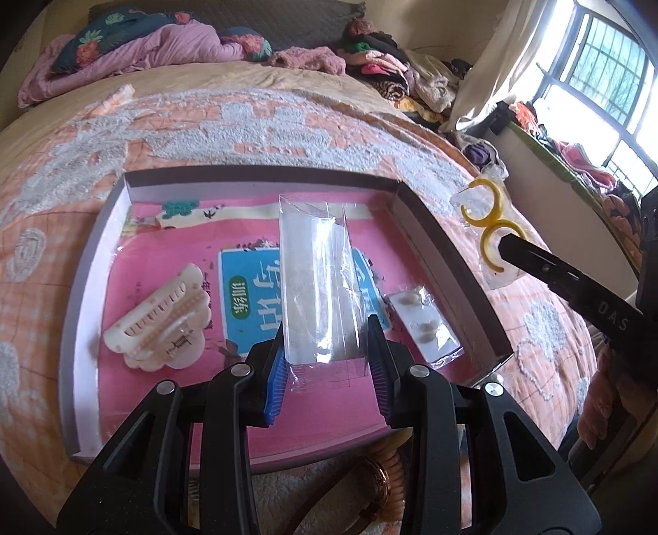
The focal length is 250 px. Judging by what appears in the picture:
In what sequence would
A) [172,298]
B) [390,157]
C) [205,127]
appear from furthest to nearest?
[390,157], [205,127], [172,298]

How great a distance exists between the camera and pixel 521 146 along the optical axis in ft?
4.061

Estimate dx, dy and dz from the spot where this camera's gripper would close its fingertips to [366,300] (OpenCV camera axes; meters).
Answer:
(0.030, -0.005, 0.066)

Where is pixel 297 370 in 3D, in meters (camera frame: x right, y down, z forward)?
(-0.012, 0.043, 0.094)

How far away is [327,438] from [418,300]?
128mm

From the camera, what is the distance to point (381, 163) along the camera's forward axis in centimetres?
39.7

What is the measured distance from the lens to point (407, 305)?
19.4cm

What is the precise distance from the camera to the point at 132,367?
0.110 metres

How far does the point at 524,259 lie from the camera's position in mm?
125

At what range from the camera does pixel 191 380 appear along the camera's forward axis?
12.2 cm

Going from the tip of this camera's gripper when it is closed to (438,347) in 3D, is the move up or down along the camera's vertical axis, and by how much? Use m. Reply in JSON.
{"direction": "down", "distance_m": 0.029}

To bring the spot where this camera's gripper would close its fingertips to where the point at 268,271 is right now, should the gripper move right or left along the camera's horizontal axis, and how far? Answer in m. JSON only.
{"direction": "left", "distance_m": 0.044}

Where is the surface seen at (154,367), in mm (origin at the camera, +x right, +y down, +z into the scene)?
(-98, 59, 110)

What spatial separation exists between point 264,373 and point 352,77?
1604 mm

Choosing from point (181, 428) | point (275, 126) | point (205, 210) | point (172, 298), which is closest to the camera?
point (181, 428)

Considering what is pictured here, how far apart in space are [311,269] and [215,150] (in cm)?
27.4

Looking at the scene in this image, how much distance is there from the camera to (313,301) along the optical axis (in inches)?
4.08

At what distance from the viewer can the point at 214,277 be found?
0.169 m

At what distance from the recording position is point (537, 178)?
1.174 meters

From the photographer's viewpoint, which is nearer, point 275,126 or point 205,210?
point 205,210

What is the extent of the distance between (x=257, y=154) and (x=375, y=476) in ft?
1.170

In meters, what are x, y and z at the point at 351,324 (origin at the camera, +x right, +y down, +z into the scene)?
(0.010, 0.026, 0.107)

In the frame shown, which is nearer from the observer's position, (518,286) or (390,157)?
(518,286)

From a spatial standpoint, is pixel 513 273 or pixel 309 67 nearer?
pixel 513 273

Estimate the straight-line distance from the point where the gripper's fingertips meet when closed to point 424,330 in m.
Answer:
0.090

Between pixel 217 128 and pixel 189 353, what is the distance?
348 mm

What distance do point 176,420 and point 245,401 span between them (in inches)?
0.91
